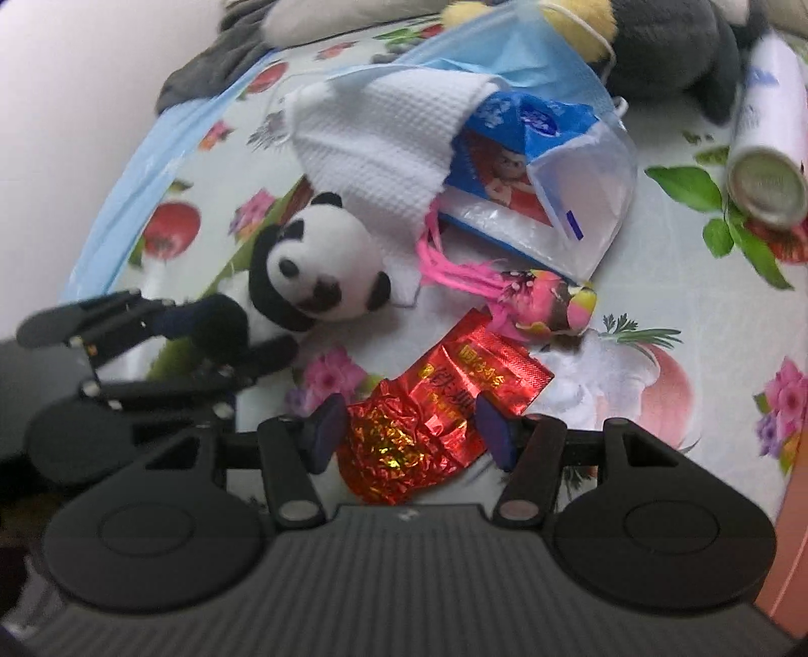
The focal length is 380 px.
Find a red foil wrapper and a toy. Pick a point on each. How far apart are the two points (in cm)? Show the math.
Red foil wrapper: pixel (413, 434), depth ≈ 14.7 cm
Toy: pixel (315, 268), depth ≈ 15.5 cm
Gap in the image plane ≈ 8.0 cm
Depth gap = 15.5 - 14.7 = 0.8 cm
Straight-line distance = √(gap in the image plane² + depth gap²) = √(8.0² + 0.8²) = 8.0 cm
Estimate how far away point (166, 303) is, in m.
0.18
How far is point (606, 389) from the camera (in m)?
0.15
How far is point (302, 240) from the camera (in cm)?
15.4
